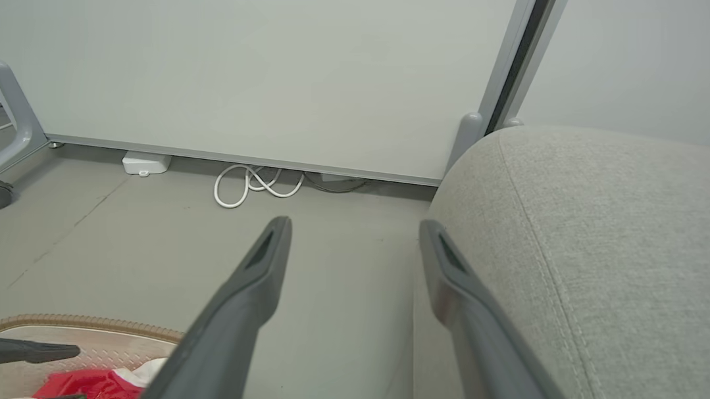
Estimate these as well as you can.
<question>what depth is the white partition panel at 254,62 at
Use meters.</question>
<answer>Approx. 0.586 meters.</answer>
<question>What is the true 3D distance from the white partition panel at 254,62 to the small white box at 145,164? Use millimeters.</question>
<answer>Approx. 387 millimeters.</answer>
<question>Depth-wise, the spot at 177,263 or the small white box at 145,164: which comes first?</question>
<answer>The spot at 177,263.</answer>
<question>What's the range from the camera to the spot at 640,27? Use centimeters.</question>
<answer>Approx. 49.0 centimeters.</answer>
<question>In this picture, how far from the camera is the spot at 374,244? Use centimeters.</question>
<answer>Approx. 65.4 centimeters.</answer>
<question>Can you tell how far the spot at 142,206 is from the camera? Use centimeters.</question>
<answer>Approx. 67.8 centimeters.</answer>
